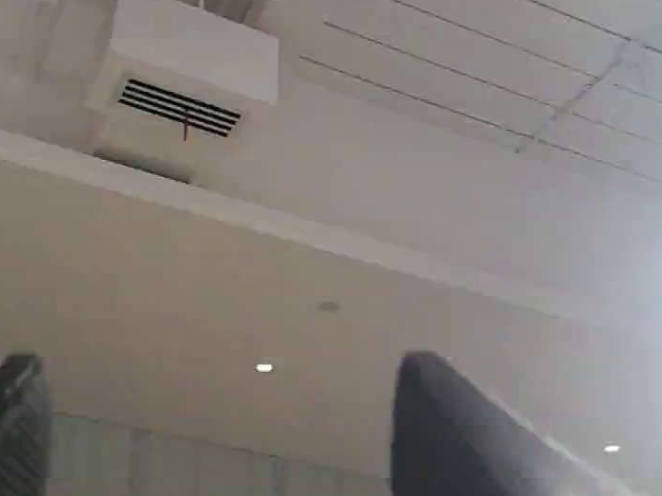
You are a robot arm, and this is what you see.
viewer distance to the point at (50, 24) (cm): 232.7
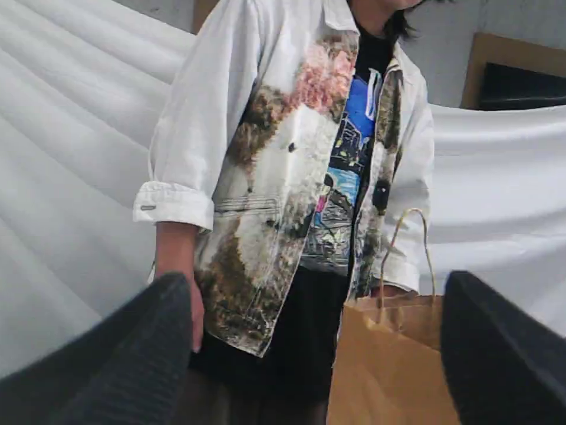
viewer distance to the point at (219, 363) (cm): 80.7
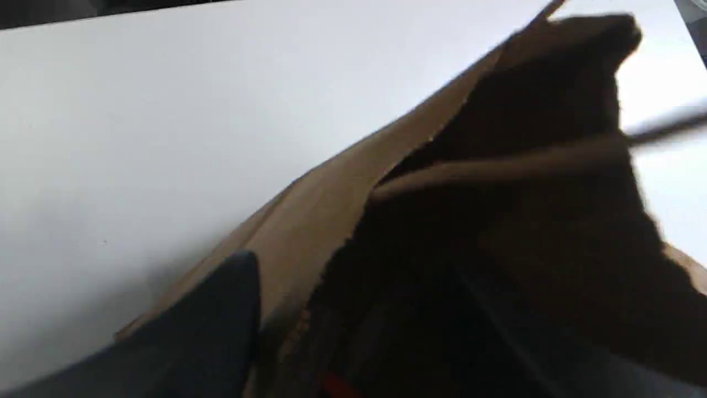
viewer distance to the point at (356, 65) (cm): 44.3
